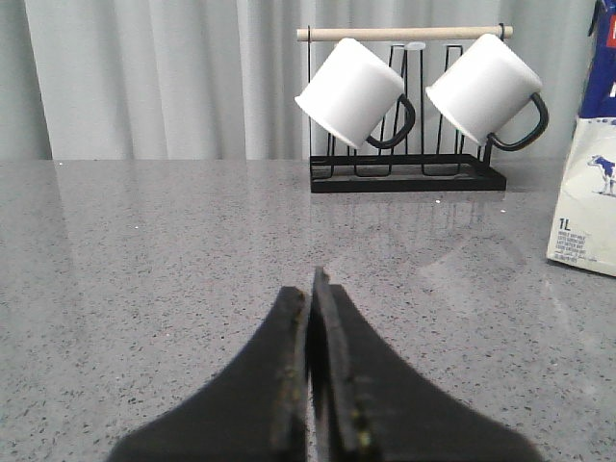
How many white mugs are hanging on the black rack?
Two
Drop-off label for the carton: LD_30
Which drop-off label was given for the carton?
The carton's drop-off label is LD_30.
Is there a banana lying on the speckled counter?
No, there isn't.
Determine whether the point at [420, 125] is located at a distance greater than 120 cm from the camera.
No.
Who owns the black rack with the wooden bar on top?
The photo can't tell us that.
Given the carton seen at [589, 182] and the point at [86, 375], return the one farther from the camera.
The carton seen at [589, 182].
